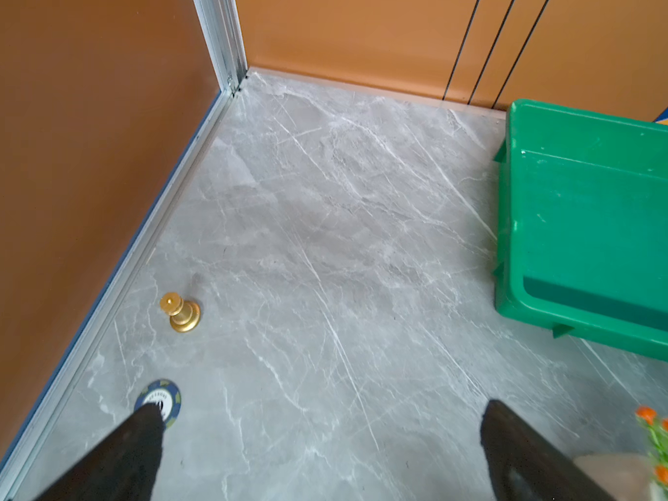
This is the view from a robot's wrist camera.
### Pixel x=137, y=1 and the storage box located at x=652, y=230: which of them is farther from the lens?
storage box located at x=652, y=230

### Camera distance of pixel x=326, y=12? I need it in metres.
0.433

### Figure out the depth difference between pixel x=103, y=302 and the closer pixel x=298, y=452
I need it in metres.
0.073

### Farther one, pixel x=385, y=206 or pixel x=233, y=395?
pixel x=385, y=206

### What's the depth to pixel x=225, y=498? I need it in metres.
0.266

